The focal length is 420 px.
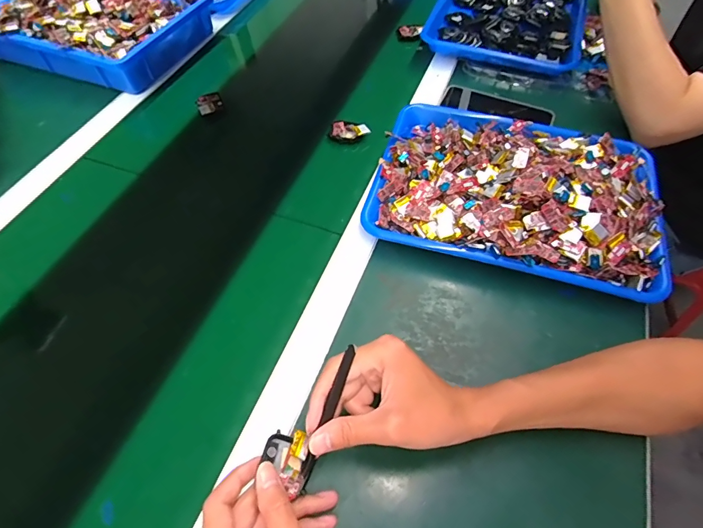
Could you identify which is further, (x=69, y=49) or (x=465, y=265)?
(x=69, y=49)

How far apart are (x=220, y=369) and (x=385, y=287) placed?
0.19 meters

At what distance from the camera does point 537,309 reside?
17.18 inches

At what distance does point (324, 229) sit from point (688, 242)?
2.140ft

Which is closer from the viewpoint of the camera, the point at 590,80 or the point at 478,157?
the point at 478,157

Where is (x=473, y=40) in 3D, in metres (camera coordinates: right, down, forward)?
(0.196, -0.360, 0.669)

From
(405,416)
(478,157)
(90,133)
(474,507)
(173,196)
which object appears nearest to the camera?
(405,416)

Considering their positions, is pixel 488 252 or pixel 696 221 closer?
pixel 488 252

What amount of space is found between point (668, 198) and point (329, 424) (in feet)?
2.22

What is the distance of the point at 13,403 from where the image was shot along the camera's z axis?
67.1 cm

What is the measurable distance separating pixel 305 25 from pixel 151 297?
5.016 feet

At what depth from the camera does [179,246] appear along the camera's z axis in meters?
0.88

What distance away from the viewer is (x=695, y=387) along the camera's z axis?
1.076ft

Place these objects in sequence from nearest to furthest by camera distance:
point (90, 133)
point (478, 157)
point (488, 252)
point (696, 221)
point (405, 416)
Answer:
1. point (405, 416)
2. point (488, 252)
3. point (478, 157)
4. point (90, 133)
5. point (696, 221)

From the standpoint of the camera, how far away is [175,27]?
68.6 cm

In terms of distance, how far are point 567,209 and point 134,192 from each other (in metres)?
0.77

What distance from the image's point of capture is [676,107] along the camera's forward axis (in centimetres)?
54.0

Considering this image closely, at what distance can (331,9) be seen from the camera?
1736mm

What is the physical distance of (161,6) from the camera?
2.347 feet

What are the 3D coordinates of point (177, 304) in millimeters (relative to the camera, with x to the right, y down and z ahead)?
(-371, 85, 888)

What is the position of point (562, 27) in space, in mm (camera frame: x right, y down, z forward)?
(362, -406, 714)

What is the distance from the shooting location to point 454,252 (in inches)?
17.90

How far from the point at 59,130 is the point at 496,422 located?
2.354 ft
